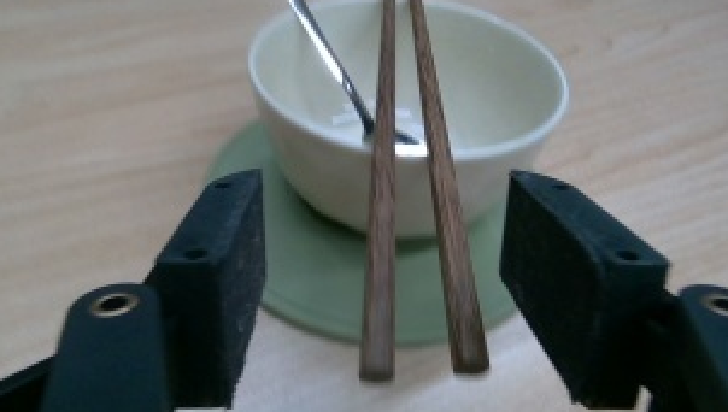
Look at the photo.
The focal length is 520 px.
Seen from the camera, the spot at pixel <500, 61> lies at a depth of 230mm.
Seen from the camera, the spot at pixel <42, 30> lies at a depth of 324mm.
Seen from the camera, the spot at pixel <413, 92> lies at a depth of 255mm.
Seen from the camera, the spot at pixel <333, 348> lies at a depth of 187mm.
Seen from the camera, the spot at pixel <623, 172> lies at a depth of 276mm.
